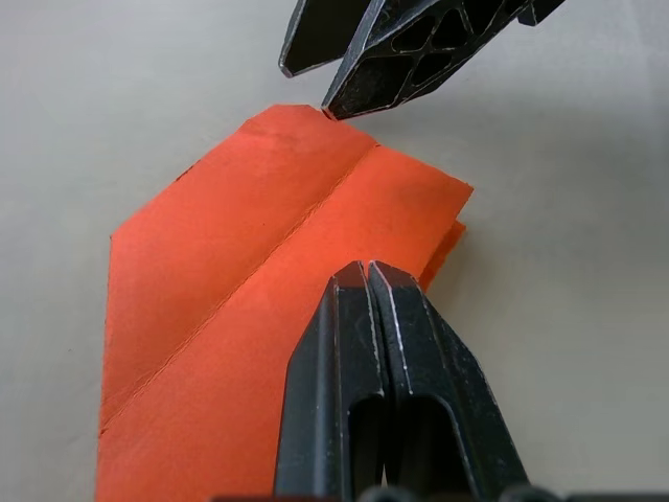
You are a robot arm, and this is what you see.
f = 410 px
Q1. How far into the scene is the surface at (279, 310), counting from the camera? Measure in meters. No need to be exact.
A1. About 0.11 meters from the camera.

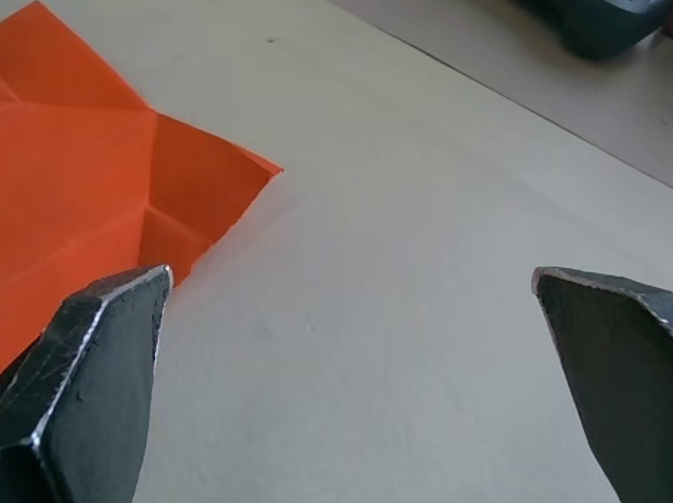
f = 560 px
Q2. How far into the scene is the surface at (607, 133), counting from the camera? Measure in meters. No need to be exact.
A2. About 0.27 meters from the camera.

